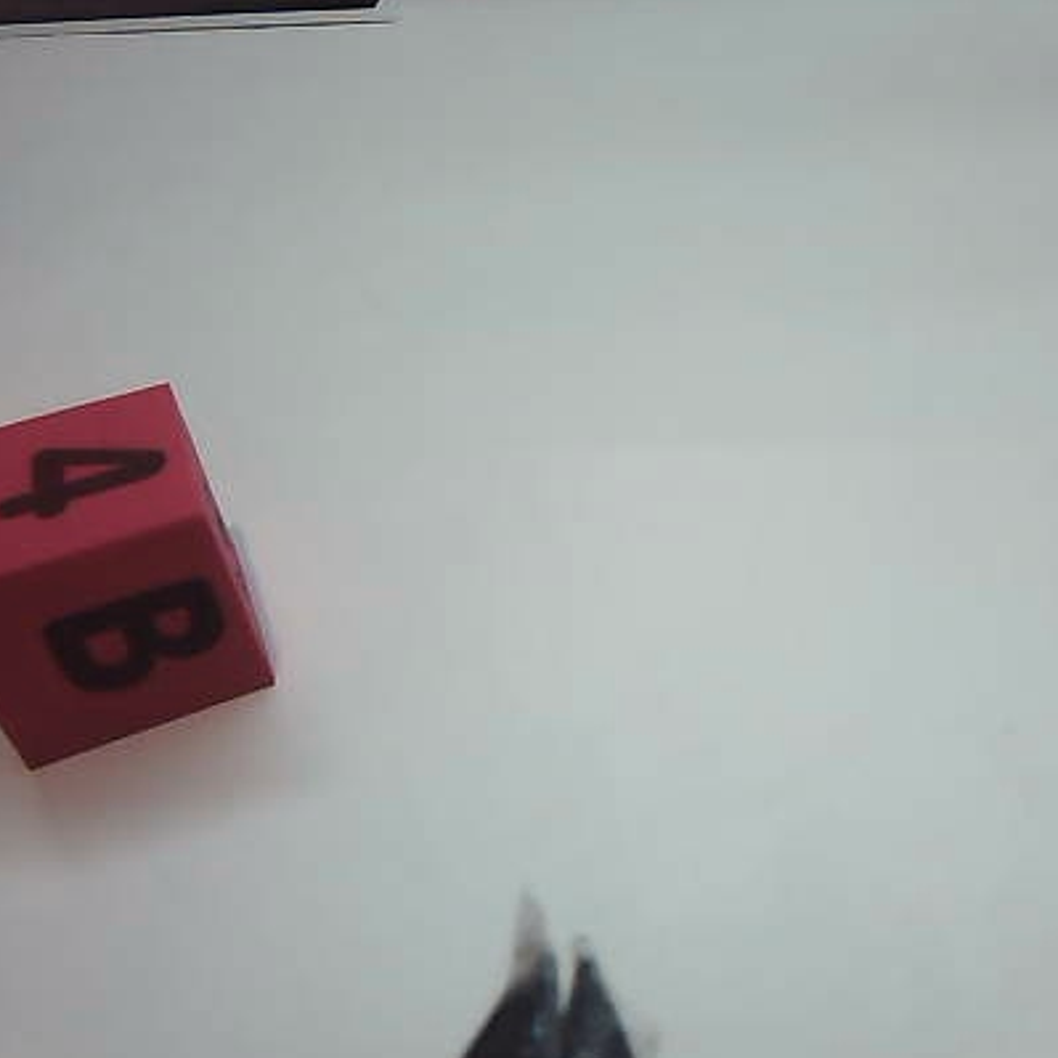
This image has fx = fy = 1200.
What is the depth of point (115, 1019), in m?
0.208
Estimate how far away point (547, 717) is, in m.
0.253
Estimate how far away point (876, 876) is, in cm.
22.1
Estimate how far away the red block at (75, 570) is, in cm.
25.1
